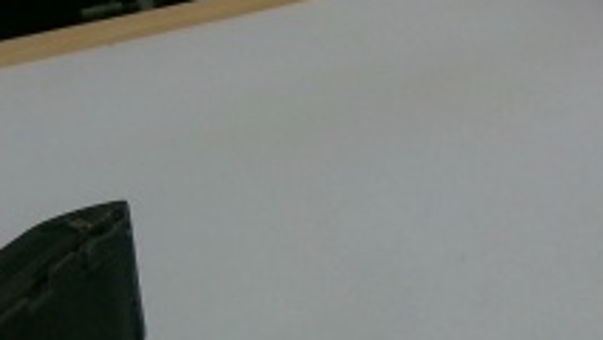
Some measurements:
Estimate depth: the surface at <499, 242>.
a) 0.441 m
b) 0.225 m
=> b)
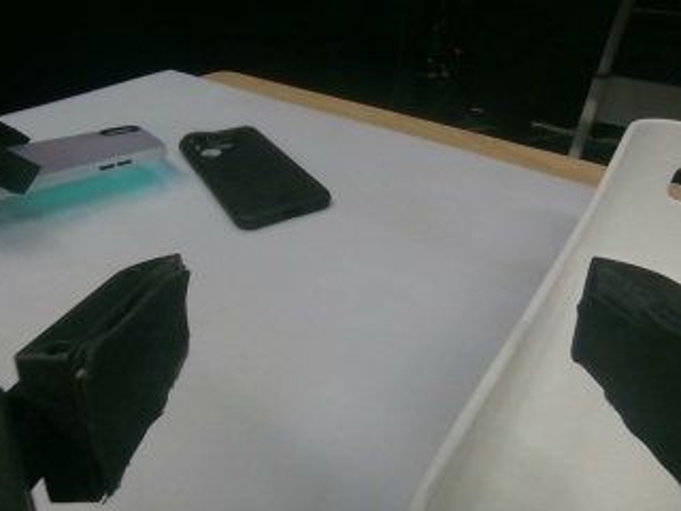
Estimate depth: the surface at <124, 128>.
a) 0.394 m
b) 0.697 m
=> a)
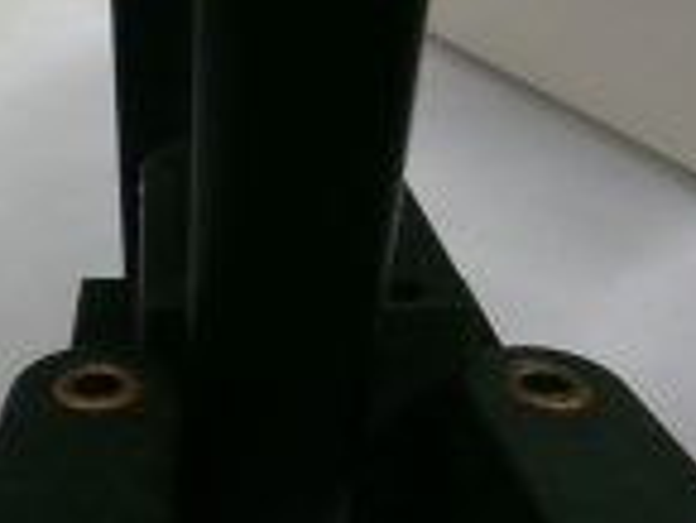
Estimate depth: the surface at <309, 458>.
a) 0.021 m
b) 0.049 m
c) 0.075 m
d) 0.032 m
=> c)
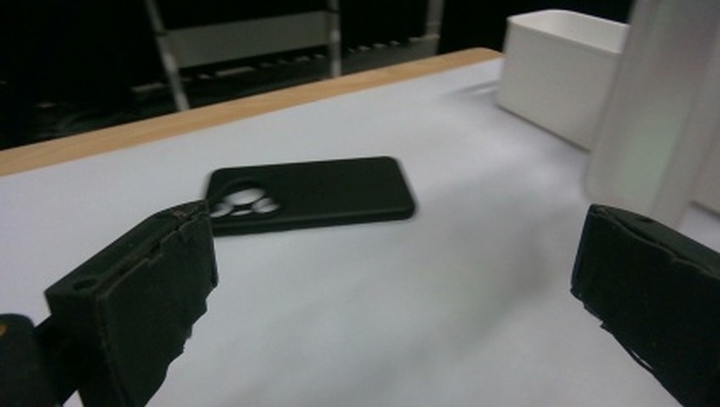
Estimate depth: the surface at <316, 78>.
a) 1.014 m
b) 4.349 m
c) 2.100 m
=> c)
